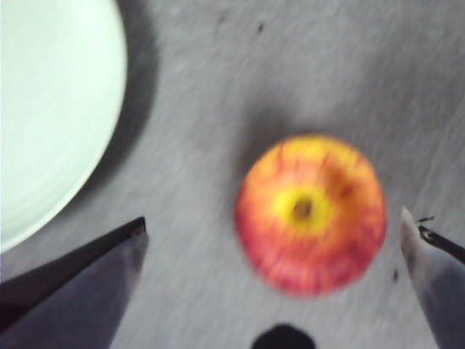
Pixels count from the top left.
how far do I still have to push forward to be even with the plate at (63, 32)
Close to 130 millimetres.
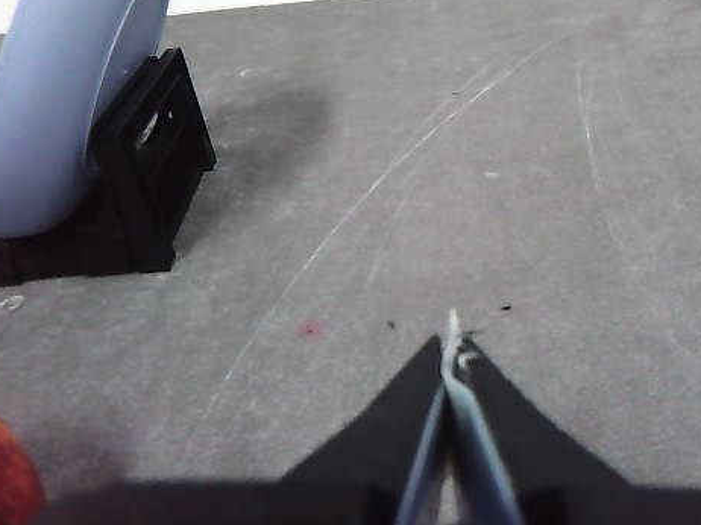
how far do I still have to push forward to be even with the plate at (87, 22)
Close to 171 millimetres.
